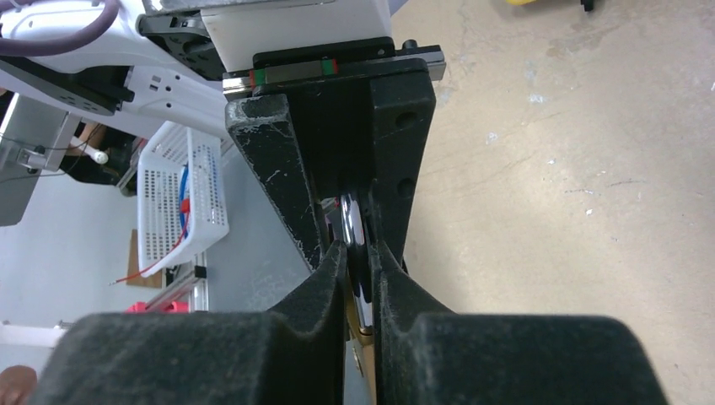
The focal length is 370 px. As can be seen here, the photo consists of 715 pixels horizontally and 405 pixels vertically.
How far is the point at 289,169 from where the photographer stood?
0.439 feet

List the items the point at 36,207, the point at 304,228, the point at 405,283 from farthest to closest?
the point at 36,207 → the point at 304,228 → the point at 405,283

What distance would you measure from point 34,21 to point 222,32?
0.909ft

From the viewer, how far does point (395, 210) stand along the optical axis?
0.507 feet

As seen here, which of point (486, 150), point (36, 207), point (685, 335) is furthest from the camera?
point (36, 207)

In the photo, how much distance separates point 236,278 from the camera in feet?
2.533

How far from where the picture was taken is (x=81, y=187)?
2.574 meters

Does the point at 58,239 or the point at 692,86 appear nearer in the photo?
the point at 692,86

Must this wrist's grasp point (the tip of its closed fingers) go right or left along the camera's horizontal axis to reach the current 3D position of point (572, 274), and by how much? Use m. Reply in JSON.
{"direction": "right", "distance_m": 0.218}

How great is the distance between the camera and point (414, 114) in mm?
124

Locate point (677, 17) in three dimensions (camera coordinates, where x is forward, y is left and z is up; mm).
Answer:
(373, -322, 197)

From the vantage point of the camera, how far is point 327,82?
0.393 feet

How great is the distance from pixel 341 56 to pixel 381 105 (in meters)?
0.025

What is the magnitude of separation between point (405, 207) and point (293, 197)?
0.046m

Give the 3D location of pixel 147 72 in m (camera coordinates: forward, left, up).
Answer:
(0.400, 0.240, 0.151)

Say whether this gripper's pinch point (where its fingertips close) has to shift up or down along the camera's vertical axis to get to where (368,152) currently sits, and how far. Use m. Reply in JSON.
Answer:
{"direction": "up", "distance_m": 0.037}

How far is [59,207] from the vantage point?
242.8 cm

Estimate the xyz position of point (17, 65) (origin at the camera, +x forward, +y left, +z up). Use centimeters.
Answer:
(32.2, 30.8, 12.7)

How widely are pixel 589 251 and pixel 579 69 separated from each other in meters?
0.213

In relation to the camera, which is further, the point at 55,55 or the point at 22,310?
the point at 22,310

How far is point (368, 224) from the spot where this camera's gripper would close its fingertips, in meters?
0.012

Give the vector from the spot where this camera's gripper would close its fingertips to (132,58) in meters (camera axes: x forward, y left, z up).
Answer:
(0.135, 0.180, 0.133)

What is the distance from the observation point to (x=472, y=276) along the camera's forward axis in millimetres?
448

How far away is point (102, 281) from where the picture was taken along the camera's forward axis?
2.431 meters

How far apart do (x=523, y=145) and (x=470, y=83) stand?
5.16 inches

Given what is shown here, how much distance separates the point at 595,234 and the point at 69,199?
309.5cm
